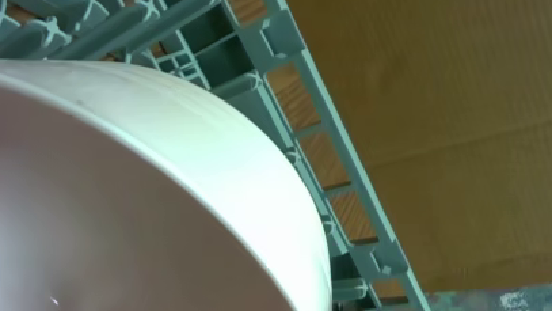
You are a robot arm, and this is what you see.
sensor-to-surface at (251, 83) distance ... 26.5 cm.
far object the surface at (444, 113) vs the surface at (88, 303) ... The surface at (444, 113).
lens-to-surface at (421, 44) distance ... 42.7 cm.
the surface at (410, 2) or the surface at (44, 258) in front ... The surface at (44, 258).
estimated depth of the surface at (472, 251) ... 52.6 cm.
